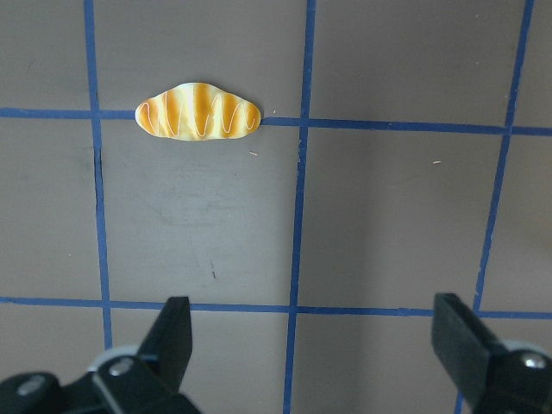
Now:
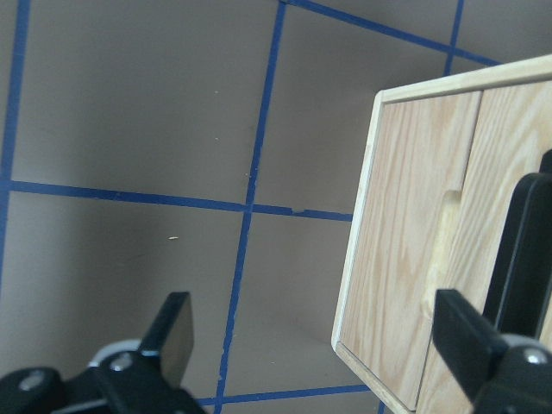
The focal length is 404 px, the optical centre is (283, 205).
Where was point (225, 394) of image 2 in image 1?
[480, 309]
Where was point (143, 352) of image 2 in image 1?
on the gripper
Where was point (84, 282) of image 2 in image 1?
[362, 203]
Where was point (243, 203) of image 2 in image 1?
[503, 125]
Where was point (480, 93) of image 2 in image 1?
out of view
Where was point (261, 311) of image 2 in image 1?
[518, 232]
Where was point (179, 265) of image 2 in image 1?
[441, 187]
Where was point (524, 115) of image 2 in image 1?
out of view
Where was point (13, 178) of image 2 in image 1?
[310, 116]
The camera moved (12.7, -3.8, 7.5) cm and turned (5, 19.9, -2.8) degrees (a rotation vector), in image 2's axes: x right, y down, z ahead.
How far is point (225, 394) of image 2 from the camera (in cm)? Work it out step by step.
Same point in image 1: (480, 309)
Lens distortion: small
Without the rotation = (480, 309) rotated by (-5, -19.9, 2.8) degrees = (323, 341)
Disparity in x = 323 - 225 = 98 px
Pixels from centre = 323 - 283 = 40 px
Depth = (focal length * move right - pixels from centre * move ahead) / disparity = (404 * 12.7 - 40 * 7.5) / 98 = (5130.8 - 300) / 98 = 4830.8 / 98 = 49.3 cm
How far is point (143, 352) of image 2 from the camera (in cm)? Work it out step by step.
Same point in image 1: it moves with the camera, so can't triangulate
Estimated depth: about 10.8 cm
